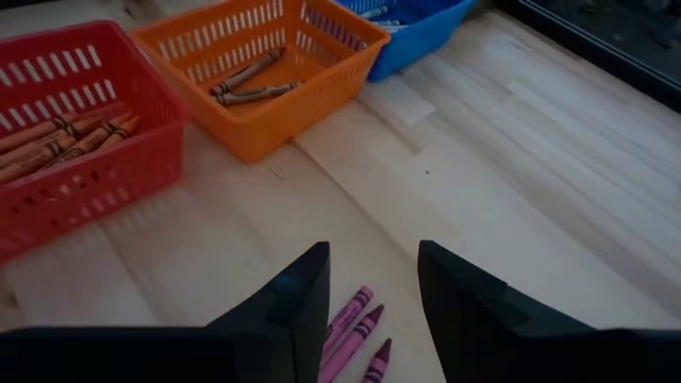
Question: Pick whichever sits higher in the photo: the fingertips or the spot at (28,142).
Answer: The spot at (28,142)

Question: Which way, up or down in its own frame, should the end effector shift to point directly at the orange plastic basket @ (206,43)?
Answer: Up

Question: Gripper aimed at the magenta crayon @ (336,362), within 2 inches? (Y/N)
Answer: N

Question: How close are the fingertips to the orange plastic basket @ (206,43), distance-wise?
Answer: Approx. 9.2 inches

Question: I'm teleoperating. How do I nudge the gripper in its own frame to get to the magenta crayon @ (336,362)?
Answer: Left by 0.6 inches, down by 3.5 inches, forward by 1.6 inches

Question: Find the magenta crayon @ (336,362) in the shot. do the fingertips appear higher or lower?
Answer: Higher

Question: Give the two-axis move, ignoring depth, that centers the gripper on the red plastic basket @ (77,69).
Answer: Left by 7.4 inches, up by 2.1 inches

